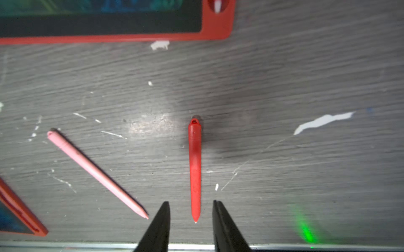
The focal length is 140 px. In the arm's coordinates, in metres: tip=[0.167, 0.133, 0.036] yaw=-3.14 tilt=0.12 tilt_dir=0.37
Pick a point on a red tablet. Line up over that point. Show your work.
Red tablet: pixel (109, 38)
Going straight down, the gripper lands at: (201, 174)
Gap right in the picture ≈ -0.052 m
Gap up in the picture ≈ 0.092 m
Picture right, in the arm's axes = (cos(yaw), sin(yaw)) = (cos(-3.14), sin(-3.14)) = (-1.000, -0.002)
Picture up, in the arm's axes = (-sin(yaw), cos(yaw)) = (0.002, -1.000)
Move = gap right · picture right + gap up · picture up = -0.052 · (-1.000, -0.002) + 0.092 · (0.002, -1.000) = (0.052, -0.092) m
New position = tip + move = (0.167, 0.133) + (0.052, -0.092) = (0.219, 0.041) m
Distance to move = √(0.052² + (-0.092)²) = 0.106 m
Already lined up (within 0.02 m)? 0.106 ≥ 0.02, so no
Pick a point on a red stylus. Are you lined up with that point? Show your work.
Red stylus: pixel (195, 169)
Going straight down, the gripper lands at: (201, 174)
Gap right in the picture ≈ -0.005 m
Gap up in the picture ≈ 0.006 m
Picture right, in the arm's axes = (cos(yaw), sin(yaw)) = (cos(-3.14), sin(-3.14)) = (-1.000, -0.002)
Picture up, in the arm's axes = (-sin(yaw), cos(yaw)) = (0.002, -1.000)
Move = gap right · picture right + gap up · picture up = -0.005 · (-1.000, -0.002) + 0.006 · (0.002, -1.000) = (0.005, -0.006) m
New position = tip + move = (0.167, 0.133) + (0.005, -0.006) = (0.172, 0.127) m
Distance to move = √(0.005² + (-0.006)²) = 0.008 m
Lined up (within 0.02 m)? 0.008 < 0.02, so yes
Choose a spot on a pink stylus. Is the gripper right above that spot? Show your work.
Pink stylus: pixel (95, 172)
Going straight down, the gripper lands at: (201, 174)
Gap right in the picture ≈ -0.098 m
Gap up in the picture ≈ -0.008 m
Picture right, in the arm's axes = (cos(yaw), sin(yaw)) = (cos(-3.14), sin(-3.14)) = (-1.000, -0.002)
Picture up, in the arm's axes = (-sin(yaw), cos(yaw)) = (0.002, -1.000)
Move = gap right · picture right + gap up · picture up = -0.098 · (-1.000, -0.002) + (-0.008) · (0.002, -1.000) = (0.098, 0.008) m
New position = tip + move = (0.167, 0.133) + (0.098, 0.008) = (0.265, 0.141) m
Distance to move = √(0.098² + 0.008²) = 0.098 m
Lined up (within 0.02 m)? 0.098 ≥ 0.02, so no
